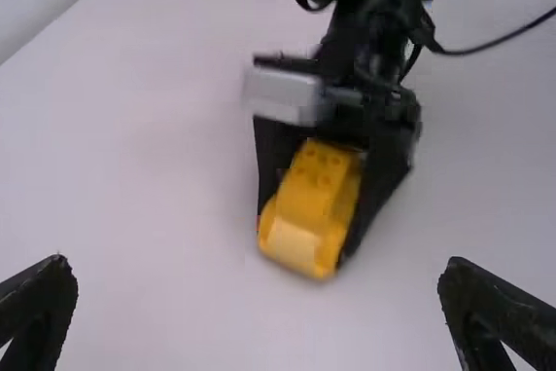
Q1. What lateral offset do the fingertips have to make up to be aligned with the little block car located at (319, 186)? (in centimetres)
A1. right: 4.1

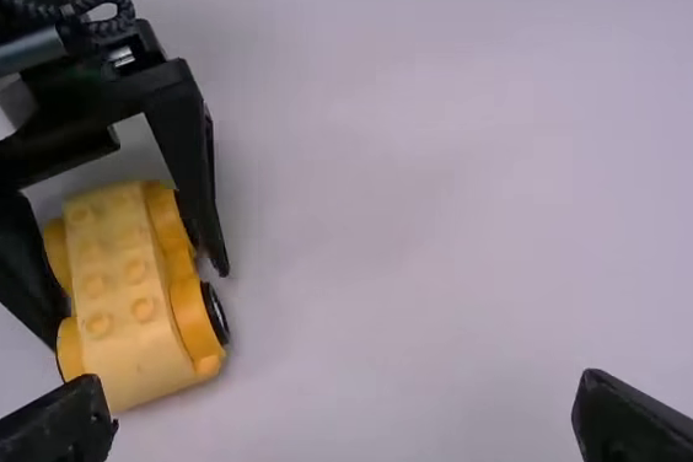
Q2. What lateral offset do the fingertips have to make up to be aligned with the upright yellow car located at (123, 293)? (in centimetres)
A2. left: 7.9

